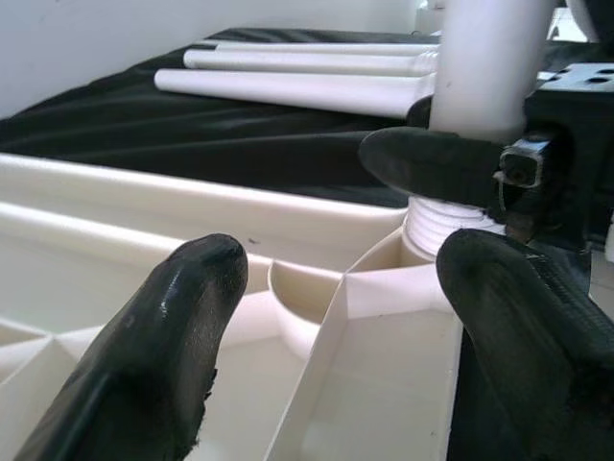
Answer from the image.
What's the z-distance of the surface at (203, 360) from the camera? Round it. 7 cm, roughly.
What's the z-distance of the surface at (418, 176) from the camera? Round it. 15 cm, roughly.
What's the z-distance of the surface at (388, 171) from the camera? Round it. 16 cm, roughly.
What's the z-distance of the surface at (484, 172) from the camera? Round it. 13 cm, roughly.
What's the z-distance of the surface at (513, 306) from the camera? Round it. 7 cm, roughly.
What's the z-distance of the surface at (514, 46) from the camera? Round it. 13 cm, roughly.
